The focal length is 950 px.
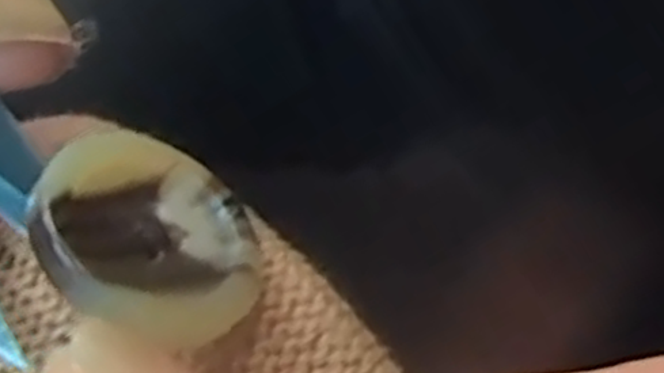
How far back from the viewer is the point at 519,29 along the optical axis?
0.29 metres

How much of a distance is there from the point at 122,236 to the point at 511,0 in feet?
0.67

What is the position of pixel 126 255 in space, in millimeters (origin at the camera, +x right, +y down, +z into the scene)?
(-22, 7, 100)

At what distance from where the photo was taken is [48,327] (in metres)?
0.10

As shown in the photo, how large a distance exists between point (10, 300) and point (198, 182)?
0.03 metres

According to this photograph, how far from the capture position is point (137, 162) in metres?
0.11

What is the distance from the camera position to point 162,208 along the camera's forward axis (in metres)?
0.11

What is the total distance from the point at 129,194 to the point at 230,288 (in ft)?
0.05

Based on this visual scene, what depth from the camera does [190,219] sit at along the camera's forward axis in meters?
0.11

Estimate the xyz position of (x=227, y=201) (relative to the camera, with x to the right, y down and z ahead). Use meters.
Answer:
(-0.012, 0.002, 0.113)

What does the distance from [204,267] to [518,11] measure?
199 millimetres

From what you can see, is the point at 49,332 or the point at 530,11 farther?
the point at 530,11

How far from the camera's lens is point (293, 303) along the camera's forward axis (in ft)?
0.37

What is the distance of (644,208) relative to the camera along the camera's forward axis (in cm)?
24.0

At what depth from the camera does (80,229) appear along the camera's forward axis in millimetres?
98

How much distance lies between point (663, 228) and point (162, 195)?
165 mm

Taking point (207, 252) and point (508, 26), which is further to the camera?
point (508, 26)

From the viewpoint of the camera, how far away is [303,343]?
110 millimetres

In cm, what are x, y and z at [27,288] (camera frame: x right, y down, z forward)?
(-3.4, 1.1, 10.7)

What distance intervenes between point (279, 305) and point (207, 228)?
12 mm

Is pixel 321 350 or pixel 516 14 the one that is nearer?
pixel 321 350
